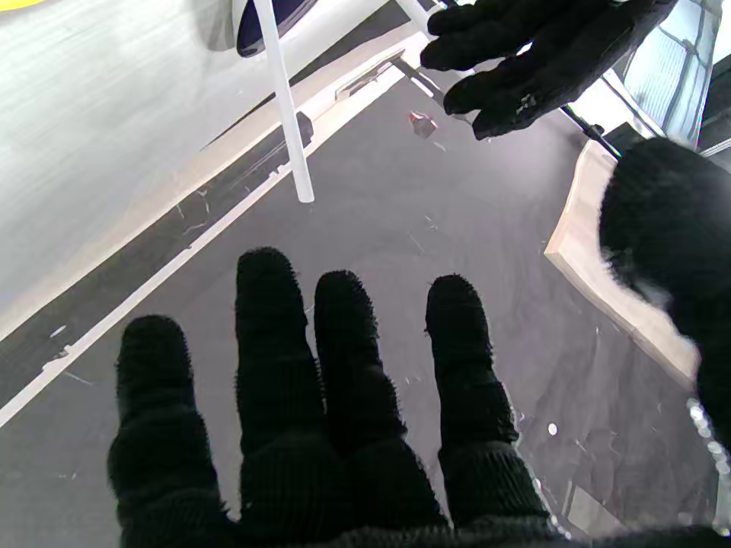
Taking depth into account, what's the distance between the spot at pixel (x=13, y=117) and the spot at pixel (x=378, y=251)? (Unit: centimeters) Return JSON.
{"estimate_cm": 45.4}
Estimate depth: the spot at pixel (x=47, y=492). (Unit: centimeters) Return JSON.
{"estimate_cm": 43.3}
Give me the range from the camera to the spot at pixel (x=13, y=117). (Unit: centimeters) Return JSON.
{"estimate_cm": 25.8}
